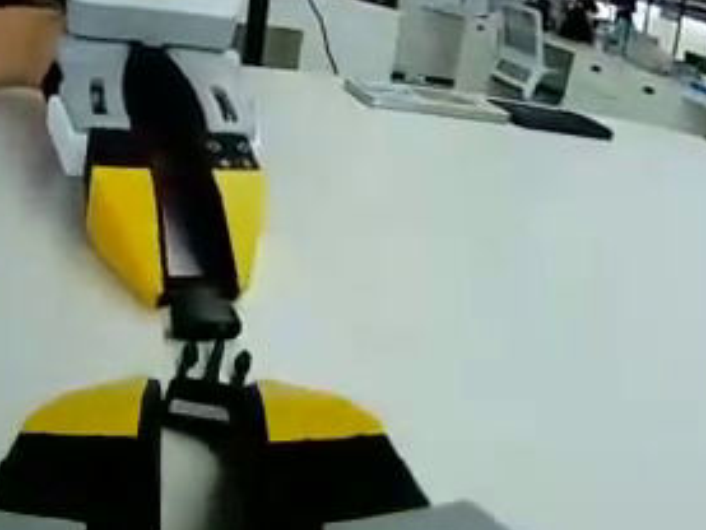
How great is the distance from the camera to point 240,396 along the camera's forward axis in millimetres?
128

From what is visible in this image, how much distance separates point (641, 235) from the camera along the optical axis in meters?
0.313

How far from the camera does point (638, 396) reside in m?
0.174

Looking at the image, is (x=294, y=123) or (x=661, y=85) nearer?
(x=294, y=123)

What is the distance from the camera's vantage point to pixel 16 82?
272 mm

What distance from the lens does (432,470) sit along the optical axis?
0.438 ft

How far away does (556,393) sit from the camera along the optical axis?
0.554ft

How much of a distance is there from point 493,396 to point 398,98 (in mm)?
357

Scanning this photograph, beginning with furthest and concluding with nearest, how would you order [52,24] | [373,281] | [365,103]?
[365,103] → [52,24] → [373,281]

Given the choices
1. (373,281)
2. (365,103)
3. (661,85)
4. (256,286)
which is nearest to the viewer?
(256,286)

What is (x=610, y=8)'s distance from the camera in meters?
4.705

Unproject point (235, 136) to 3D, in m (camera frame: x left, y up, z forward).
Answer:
(0.046, 0.051, 0.205)

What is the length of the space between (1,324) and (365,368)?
4.29 inches

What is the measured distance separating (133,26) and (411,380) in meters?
0.185

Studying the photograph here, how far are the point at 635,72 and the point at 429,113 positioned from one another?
8.408ft

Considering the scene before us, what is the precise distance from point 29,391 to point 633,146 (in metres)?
0.628

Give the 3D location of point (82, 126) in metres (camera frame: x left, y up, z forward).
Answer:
(0.098, 0.049, 0.173)

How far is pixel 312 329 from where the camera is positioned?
17.3 cm

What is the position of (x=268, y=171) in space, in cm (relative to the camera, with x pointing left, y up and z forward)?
(4.4, 4.9, 27.7)

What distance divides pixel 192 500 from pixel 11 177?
181 mm

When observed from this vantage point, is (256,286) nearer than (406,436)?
No

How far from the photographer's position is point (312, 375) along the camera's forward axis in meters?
0.154
